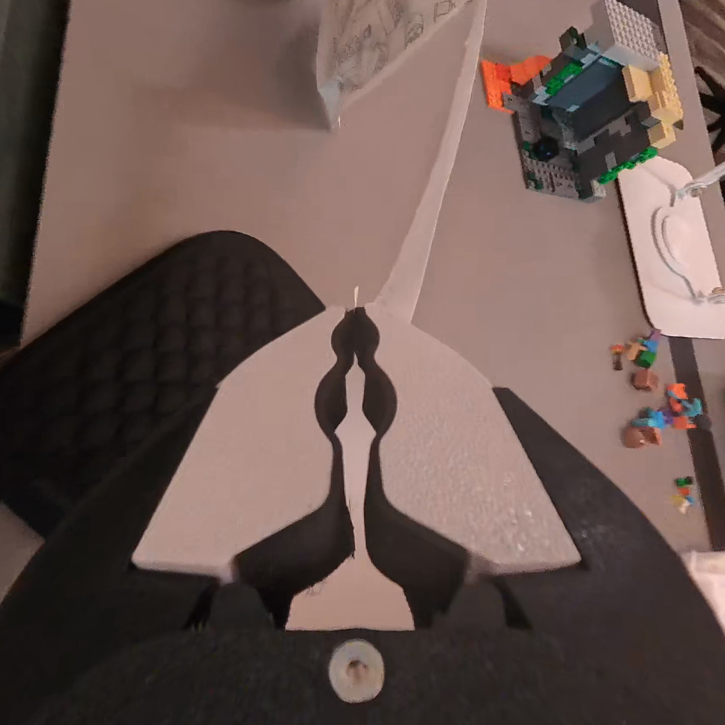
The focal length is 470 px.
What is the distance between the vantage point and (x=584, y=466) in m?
0.080

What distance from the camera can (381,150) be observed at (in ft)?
1.178

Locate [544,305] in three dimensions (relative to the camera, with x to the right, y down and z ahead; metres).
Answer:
(0.163, -0.053, 0.416)

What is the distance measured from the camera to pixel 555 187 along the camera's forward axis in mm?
446

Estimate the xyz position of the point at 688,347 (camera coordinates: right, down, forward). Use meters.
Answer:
(0.357, -0.019, 0.514)

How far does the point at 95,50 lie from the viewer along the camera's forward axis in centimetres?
26.7

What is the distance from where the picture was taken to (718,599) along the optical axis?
1.281 feet

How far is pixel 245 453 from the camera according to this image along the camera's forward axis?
81 mm

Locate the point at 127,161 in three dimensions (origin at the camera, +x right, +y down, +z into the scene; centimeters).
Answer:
(-13.7, -11.9, 26.5)

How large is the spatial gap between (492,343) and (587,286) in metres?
0.148

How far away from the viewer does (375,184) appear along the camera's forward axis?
0.350 meters

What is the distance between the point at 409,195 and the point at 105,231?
220 millimetres

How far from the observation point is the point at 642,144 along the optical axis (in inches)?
16.51

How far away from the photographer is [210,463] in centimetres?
7.9
